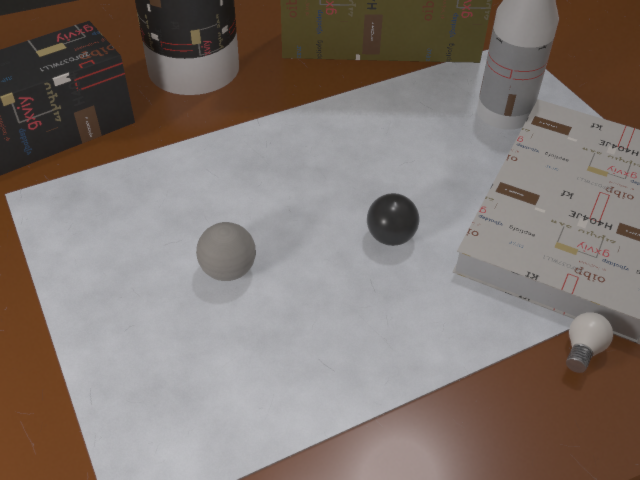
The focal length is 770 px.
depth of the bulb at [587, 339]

509 mm

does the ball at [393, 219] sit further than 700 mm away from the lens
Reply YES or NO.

NO

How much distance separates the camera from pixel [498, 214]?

580 mm

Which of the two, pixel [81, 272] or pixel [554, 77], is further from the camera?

pixel [554, 77]

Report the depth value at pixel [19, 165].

644 mm

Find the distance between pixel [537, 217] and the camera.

579 mm

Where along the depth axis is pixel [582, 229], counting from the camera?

571 mm

